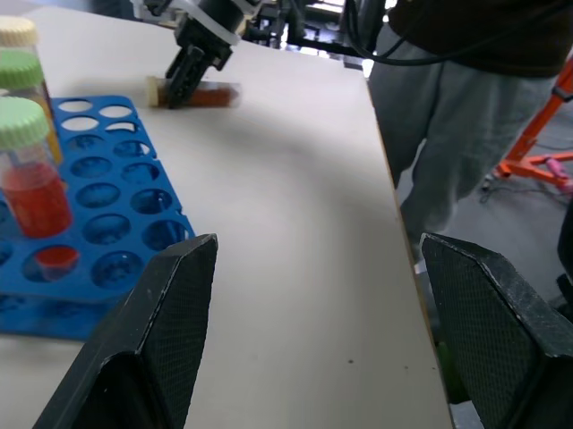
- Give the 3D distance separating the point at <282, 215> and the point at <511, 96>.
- about 62.0 centimeters
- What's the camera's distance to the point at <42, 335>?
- about 20.0 centimeters
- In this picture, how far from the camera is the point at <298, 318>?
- about 23.7 centimeters
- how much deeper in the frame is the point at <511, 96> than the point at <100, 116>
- about 36.7 centimeters
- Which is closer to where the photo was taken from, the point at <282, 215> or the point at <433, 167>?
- the point at <282, 215>
